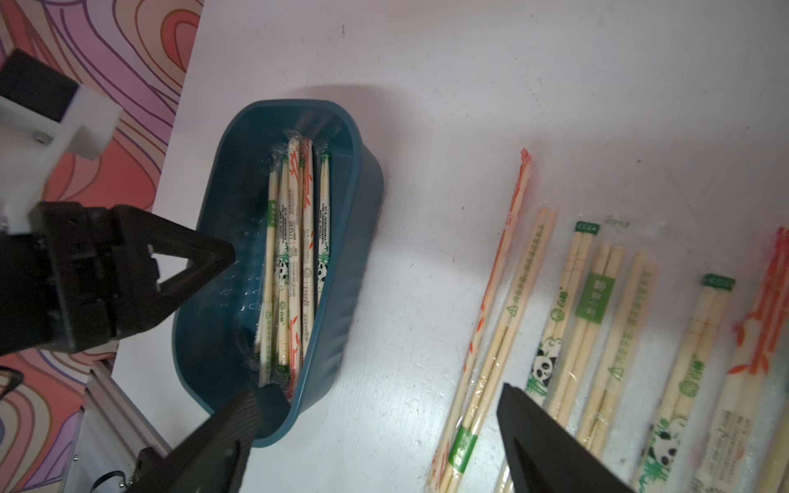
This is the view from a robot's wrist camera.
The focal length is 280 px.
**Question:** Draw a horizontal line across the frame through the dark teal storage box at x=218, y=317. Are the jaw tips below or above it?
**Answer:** below

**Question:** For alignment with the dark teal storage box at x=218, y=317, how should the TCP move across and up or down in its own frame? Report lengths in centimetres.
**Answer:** left: 18.1 centimetres, down: 11.1 centimetres

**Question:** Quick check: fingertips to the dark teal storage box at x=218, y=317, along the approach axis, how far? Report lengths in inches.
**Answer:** 6.8 inches

